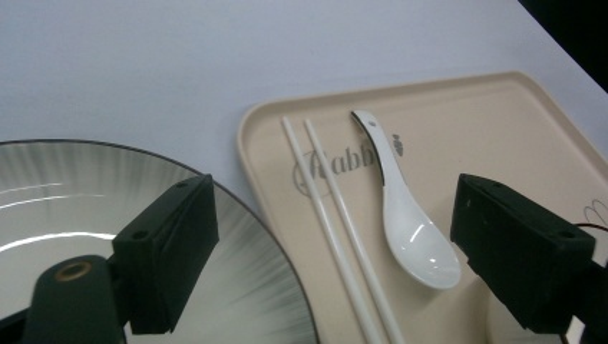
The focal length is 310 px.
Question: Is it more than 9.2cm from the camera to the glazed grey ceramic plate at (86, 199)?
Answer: Yes

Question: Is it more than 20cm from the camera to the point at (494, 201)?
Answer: No

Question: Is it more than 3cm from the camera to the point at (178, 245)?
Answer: Yes

